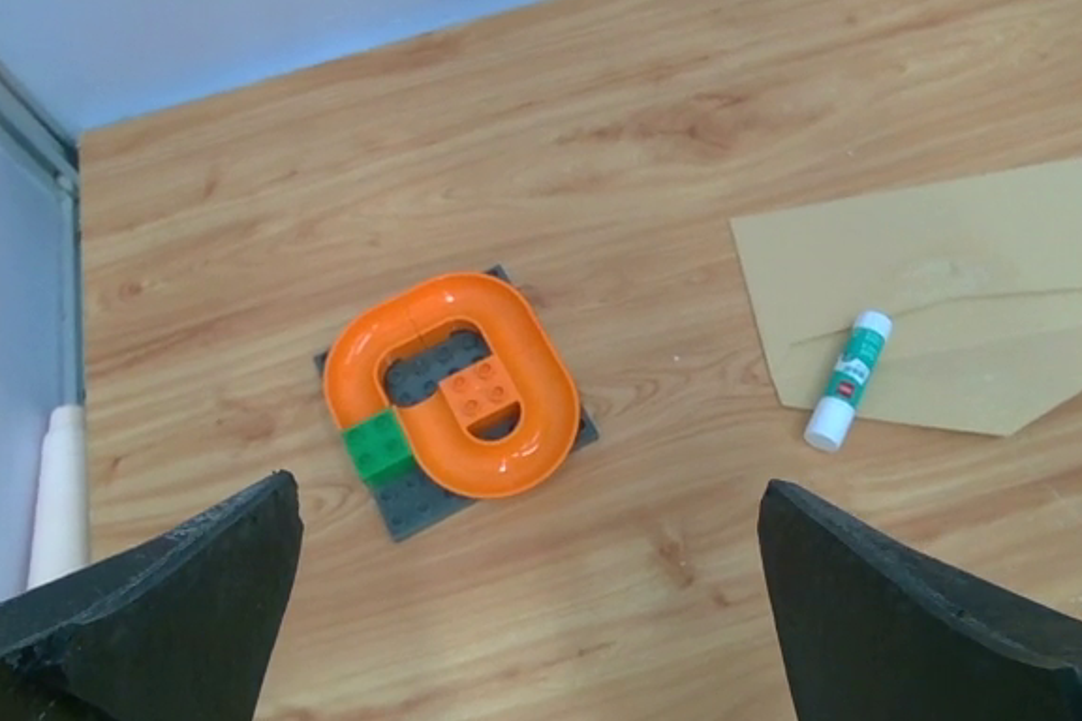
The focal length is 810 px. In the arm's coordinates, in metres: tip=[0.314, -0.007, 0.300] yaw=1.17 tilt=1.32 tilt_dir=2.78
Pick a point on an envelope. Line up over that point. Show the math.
Envelope: at (992, 258)
Where the gripper would land: (612, 672)
Error right in the image ≈ 0.230 m
Error up in the image ≈ 0.229 m
Image right, in the arm's axes = (cos(yaw), sin(yaw)) = (cos(1.17), sin(1.17)) = (0.390, 0.921)
Image up, in the arm's axes = (-sin(yaw), cos(yaw)) = (-0.921, 0.390)
Move = error right × image right + error up × image up = 0.230 × (0.390, 0.921) + 0.229 × (-0.921, 0.390) = (-0.121, 0.301) m
Target = tip + move = (0.314, -0.007) + (-0.121, 0.301) = (0.193, 0.294) m
Length of the move = √((-0.121)² + 0.301²) = 0.324 m
Lined up already (within 0.02 m)? 0.324 ≥ 0.02, so no
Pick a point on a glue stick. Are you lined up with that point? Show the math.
Glue stick: at (870, 329)
Where the gripper would land: (612, 672)
Error right in the image ≈ 0.148 m
Error up in the image ≈ 0.177 m
Image right, in the arm's axes = (cos(yaw), sin(yaw)) = (cos(1.17), sin(1.17)) = (0.390, 0.921)
Image up, in the arm's axes = (-sin(yaw), cos(yaw)) = (-0.921, 0.390)
Move = error right × image right + error up × image up = 0.148 × (0.390, 0.921) + 0.177 × (-0.921, 0.390) = (-0.105, 0.205) m
Target = tip + move = (0.314, -0.007) + (-0.105, 0.205) = (0.209, 0.198) m
Length of the move = √((-0.105)² + 0.205²) = 0.230 m
Lined up (within 0.02 m)? 0.230 ≥ 0.02, so no
